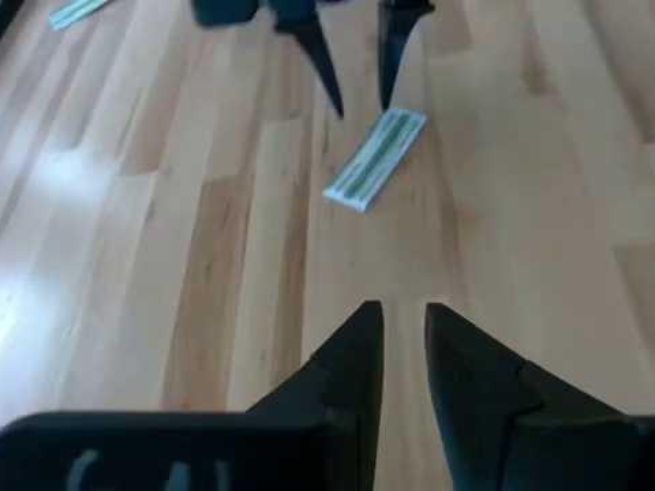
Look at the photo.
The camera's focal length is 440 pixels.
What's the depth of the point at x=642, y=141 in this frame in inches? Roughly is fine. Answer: 10
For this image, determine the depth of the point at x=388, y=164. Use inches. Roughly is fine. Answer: 12
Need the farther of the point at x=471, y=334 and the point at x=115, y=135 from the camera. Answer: point at x=115, y=135
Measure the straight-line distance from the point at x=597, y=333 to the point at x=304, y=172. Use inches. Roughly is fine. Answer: 9
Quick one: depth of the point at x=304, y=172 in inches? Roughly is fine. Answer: 13
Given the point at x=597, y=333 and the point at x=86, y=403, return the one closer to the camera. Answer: point at x=597, y=333
